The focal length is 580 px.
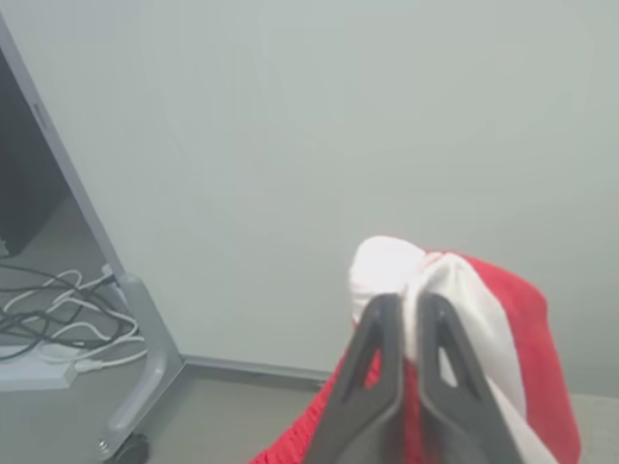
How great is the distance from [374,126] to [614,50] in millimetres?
249

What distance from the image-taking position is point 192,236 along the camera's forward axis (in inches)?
32.98

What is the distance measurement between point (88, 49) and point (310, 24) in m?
0.281

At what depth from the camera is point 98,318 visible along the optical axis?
1.290m

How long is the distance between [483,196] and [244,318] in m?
0.428

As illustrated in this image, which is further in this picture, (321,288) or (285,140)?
(321,288)

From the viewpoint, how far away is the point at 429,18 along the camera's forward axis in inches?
21.40

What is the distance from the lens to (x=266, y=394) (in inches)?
38.87

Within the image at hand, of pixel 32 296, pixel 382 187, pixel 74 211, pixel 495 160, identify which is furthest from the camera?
pixel 74 211

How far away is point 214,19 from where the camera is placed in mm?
639

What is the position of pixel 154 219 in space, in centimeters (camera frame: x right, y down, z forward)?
(-20.6, -1.5, 84.8)

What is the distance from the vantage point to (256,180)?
0.737 m

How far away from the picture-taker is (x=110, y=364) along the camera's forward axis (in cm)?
115.2

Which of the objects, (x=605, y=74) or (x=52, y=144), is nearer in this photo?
(x=605, y=74)

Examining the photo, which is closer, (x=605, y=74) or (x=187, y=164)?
(x=605, y=74)

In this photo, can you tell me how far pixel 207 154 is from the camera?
2.445ft

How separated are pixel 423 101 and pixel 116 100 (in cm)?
38.0

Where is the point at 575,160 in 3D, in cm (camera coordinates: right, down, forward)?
(26.4, -7.3, 55.1)

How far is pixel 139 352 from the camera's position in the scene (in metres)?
1.167

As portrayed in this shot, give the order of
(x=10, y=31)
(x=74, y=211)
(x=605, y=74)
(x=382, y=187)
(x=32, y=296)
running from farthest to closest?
(x=74, y=211)
(x=32, y=296)
(x=10, y=31)
(x=382, y=187)
(x=605, y=74)

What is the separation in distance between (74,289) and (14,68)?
69.0 centimetres

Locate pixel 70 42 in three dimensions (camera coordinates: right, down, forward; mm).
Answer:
(-267, -215, 734)

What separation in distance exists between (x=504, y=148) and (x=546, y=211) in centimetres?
8.5
